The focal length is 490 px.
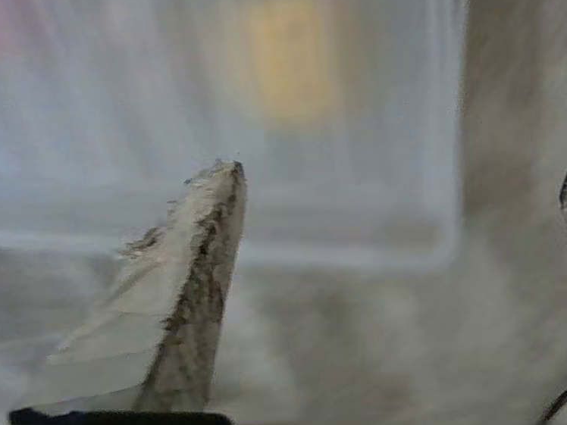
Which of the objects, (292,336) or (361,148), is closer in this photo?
(361,148)

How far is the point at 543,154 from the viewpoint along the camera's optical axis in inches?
8.49

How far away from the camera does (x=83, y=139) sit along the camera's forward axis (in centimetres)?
32.1

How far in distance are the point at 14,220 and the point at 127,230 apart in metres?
0.10

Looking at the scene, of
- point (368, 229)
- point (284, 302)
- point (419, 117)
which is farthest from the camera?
point (284, 302)

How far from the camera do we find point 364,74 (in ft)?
0.76

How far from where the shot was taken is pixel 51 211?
375 millimetres

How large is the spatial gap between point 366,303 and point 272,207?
8.6cm

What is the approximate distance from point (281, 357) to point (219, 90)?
8.04 inches

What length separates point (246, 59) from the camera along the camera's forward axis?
25.0 centimetres

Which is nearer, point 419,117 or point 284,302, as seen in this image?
point 419,117

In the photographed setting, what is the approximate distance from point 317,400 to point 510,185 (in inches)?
9.16

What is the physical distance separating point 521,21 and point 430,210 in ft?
0.34

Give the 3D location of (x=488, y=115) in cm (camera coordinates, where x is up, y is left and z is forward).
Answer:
(4.6, -9.6, 21.7)

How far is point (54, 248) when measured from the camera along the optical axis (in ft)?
1.31

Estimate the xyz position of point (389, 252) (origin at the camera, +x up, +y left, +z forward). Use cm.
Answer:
(-2.4, -6.3, 28.3)

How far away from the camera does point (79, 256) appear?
39.4 centimetres

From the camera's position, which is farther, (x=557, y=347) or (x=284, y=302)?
(x=284, y=302)

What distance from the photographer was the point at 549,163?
0.710 ft

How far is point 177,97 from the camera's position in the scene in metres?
0.28

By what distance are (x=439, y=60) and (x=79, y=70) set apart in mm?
198

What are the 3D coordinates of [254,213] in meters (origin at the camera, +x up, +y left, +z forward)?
(-0.001, 0.017, 0.307)

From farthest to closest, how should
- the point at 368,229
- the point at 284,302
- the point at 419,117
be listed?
the point at 284,302 > the point at 368,229 > the point at 419,117
